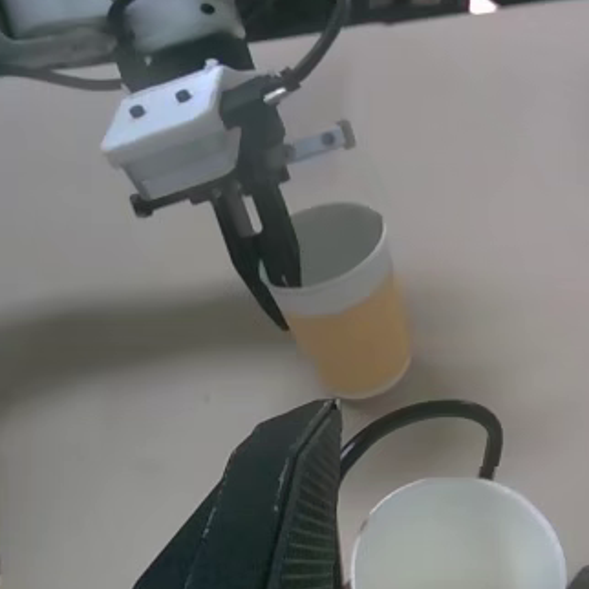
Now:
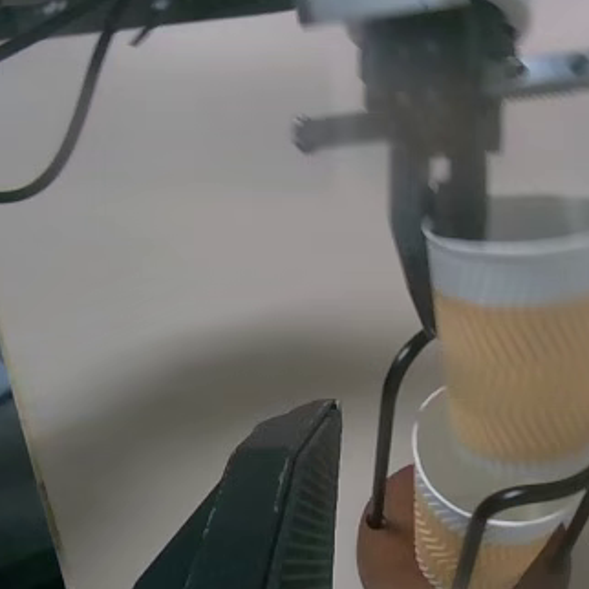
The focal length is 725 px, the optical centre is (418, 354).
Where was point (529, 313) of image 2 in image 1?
moved
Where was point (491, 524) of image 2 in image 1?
out of view
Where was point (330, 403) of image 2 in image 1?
on the gripper
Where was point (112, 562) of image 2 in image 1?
out of view
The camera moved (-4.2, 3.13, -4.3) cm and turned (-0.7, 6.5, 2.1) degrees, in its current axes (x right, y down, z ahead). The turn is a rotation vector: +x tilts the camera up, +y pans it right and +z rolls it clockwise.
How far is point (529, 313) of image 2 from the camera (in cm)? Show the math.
Match in image 1: it moved, so can't triangulate
Depth: about 22.4 cm
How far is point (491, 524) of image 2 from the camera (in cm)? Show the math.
Match in image 1: out of view, so can't triangulate
Depth: about 25.6 cm
